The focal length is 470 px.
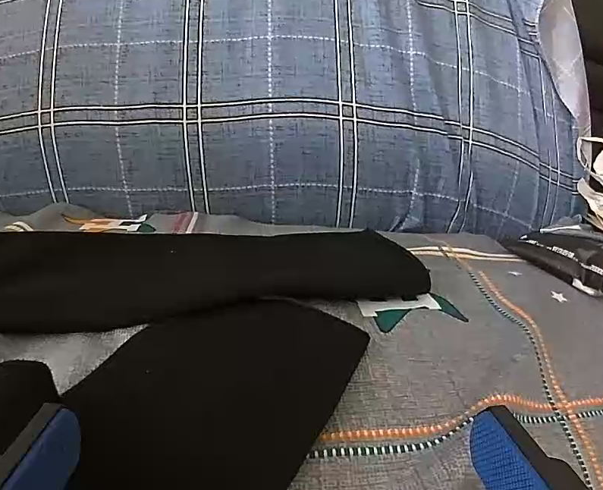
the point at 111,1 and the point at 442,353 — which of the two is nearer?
the point at 442,353

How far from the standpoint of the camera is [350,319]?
311 millimetres

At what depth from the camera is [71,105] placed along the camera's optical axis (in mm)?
489

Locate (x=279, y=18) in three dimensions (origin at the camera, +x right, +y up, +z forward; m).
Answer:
(-0.023, 0.270, 0.516)

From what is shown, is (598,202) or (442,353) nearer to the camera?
(442,353)

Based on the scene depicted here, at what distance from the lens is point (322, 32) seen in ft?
1.731

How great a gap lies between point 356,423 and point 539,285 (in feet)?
0.819

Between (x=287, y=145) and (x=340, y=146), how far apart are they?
0.061 meters

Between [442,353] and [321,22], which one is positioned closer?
[442,353]

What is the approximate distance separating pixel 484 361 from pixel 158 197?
394mm

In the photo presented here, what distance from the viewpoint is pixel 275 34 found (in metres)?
0.518

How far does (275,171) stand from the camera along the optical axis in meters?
0.546

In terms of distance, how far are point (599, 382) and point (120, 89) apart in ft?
1.822

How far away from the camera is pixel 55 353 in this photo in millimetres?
244

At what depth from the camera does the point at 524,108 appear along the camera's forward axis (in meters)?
0.577

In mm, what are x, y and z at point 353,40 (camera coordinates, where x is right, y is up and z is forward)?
(65, 247, 532)

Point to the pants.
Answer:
(141, 395)

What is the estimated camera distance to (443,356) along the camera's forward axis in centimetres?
28.9
